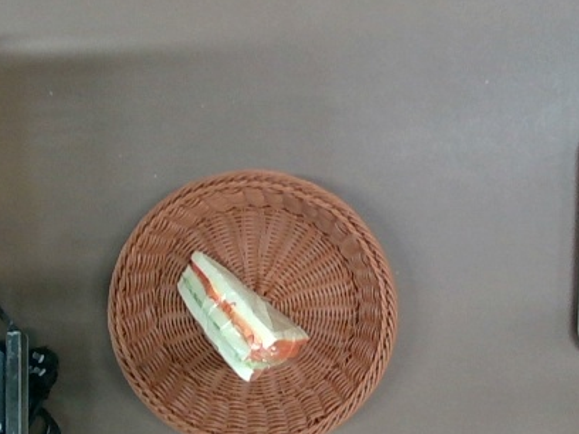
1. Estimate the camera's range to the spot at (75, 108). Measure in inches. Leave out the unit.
23.9
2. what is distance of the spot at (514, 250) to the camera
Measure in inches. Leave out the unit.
23.7
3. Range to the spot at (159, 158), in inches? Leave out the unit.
23.9
